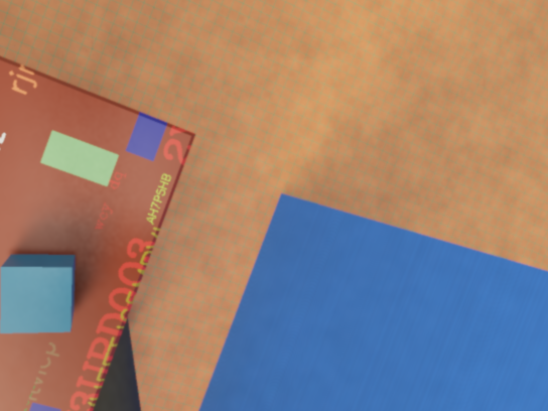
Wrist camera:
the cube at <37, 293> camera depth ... 25.7 cm
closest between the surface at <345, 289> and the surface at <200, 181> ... the surface at <345, 289>
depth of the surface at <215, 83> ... 118.5 cm
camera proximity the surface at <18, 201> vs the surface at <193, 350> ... the surface at <18, 201>
